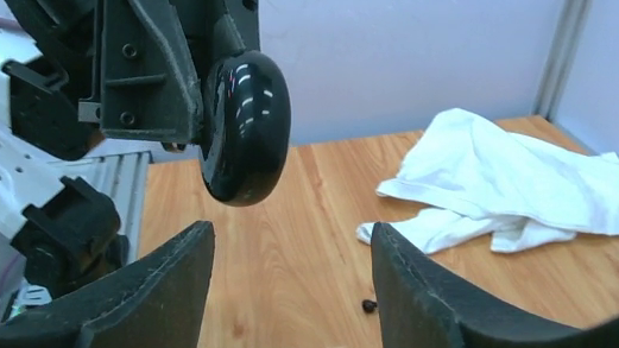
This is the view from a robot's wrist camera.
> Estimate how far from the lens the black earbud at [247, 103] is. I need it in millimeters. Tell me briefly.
The black earbud at [247, 103] is at a depth of 128 mm.
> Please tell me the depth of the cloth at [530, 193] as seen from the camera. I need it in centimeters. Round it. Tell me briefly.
In camera coordinates, the cloth at [530, 193] has a depth of 59 cm.
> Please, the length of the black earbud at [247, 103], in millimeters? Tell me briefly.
Measured end to end, the black earbud at [247, 103] is approximately 46 mm.
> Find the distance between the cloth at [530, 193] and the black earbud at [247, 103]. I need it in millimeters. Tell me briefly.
Between the cloth at [530, 193] and the black earbud at [247, 103], the distance is 552 mm.
